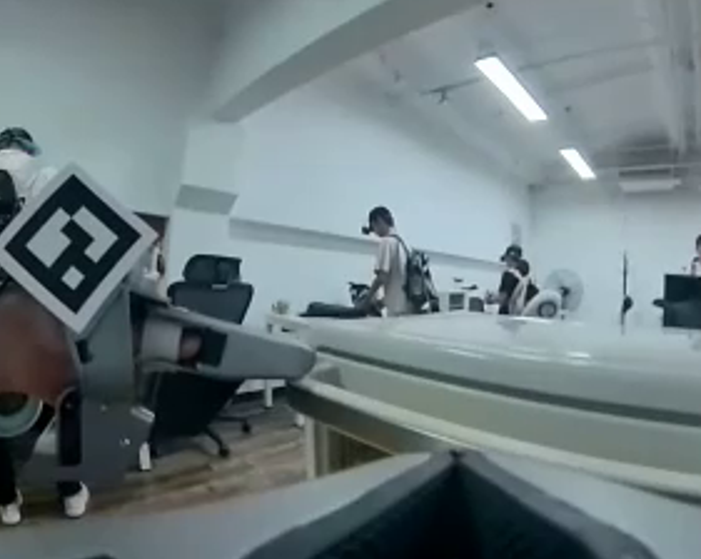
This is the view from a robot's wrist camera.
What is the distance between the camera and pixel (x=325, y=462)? 0.33 m from the camera.
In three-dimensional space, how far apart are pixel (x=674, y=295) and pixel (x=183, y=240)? About 3.69 m, straight-line.
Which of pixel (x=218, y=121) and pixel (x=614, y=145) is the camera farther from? Pixel (x=614, y=145) is further away.
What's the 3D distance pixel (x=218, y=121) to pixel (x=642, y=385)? 2.96 m
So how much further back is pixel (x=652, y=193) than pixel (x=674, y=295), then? 2.02 m, approximately.
